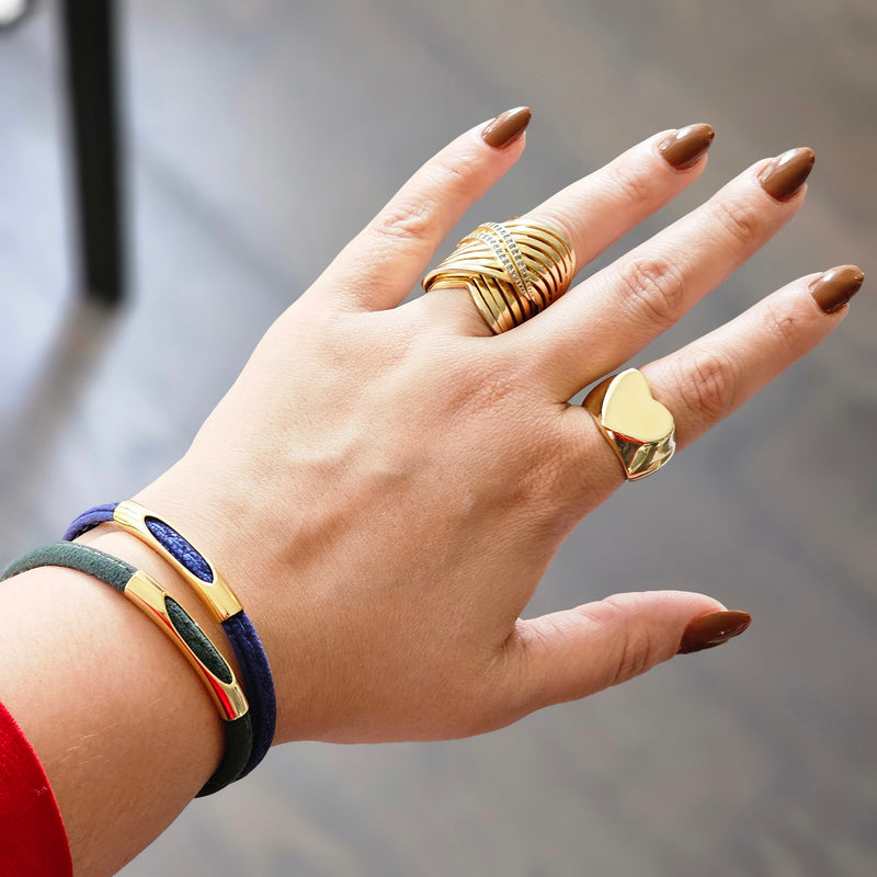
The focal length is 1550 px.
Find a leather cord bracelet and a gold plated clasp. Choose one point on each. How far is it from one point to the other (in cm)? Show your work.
Leather cord bracelet: pixel (211, 596), depth ≈ 33.8 cm
Gold plated clasp: pixel (164, 621), depth ≈ 33.1 cm
Offset across the image ≈ 1.0 cm
Depth offset = 33.8 − 33.1 = 0.7 cm
Distance = √(offset across the image² + depth offset²) = √(1.0² + 0.7²) = 1.2 cm
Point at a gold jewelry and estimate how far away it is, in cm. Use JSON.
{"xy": [508, 271], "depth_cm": 37.8}
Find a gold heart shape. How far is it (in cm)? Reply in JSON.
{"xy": [635, 409], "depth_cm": 36.4}
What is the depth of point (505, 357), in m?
0.372
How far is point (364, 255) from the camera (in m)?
0.401
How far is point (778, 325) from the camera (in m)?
0.373
